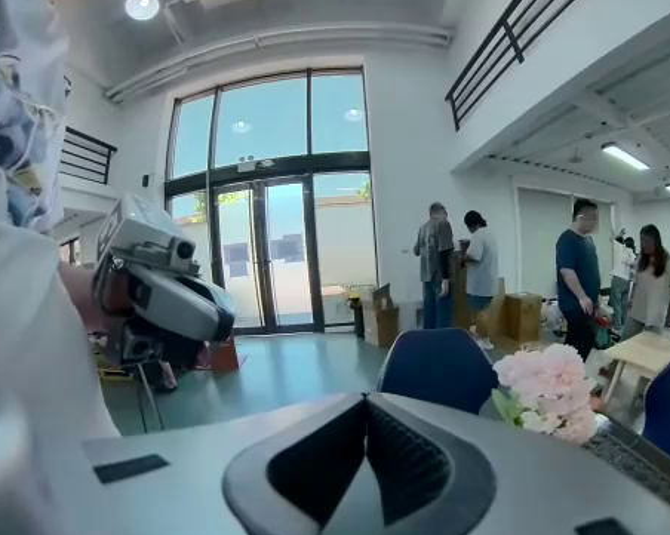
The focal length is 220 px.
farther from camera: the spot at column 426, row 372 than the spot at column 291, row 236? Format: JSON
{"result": false}
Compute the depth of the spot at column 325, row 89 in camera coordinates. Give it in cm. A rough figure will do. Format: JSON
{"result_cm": 334}
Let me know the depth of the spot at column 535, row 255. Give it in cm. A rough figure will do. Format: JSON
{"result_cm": 298}
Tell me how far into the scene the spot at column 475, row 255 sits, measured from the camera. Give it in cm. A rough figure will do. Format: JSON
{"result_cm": 217}
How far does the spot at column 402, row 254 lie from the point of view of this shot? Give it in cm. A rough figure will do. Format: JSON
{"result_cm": 320}
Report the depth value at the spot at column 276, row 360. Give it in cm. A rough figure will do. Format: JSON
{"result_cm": 264}
